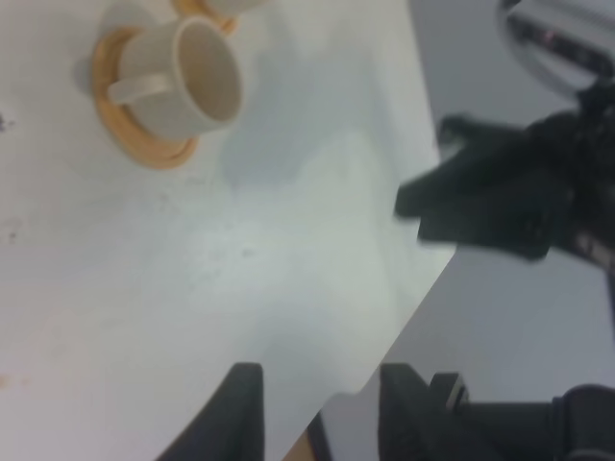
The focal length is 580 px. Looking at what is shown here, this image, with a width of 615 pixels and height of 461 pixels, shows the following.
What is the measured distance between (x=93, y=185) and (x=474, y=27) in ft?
2.320

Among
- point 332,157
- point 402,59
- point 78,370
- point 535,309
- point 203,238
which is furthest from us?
point 535,309

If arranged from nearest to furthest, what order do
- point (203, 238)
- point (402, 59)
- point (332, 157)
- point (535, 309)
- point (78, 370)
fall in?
point (78, 370), point (203, 238), point (332, 157), point (402, 59), point (535, 309)

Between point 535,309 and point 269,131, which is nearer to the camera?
point 269,131

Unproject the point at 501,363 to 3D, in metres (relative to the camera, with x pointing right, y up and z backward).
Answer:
(0.349, -0.243, -1.056)

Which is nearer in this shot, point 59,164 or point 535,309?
point 59,164

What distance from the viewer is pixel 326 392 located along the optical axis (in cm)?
45.0

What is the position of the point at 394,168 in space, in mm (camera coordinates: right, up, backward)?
(99, 67, -655)

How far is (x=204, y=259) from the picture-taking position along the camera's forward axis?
0.332 meters

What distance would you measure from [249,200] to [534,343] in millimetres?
808

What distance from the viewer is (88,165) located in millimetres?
264

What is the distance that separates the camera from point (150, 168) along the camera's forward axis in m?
0.301

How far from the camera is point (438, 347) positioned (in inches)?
42.85

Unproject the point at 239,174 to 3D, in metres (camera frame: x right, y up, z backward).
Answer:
(-0.043, 0.035, -0.376)

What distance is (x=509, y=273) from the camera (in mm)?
1012

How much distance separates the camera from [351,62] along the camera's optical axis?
1.900ft

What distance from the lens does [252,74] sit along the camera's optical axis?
406 millimetres

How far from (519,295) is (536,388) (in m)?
0.172

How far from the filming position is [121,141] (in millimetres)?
283

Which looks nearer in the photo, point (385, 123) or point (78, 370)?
point (78, 370)

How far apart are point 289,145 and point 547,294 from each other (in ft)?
2.364

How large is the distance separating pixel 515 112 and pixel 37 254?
2.446ft

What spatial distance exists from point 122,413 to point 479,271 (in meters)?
0.854
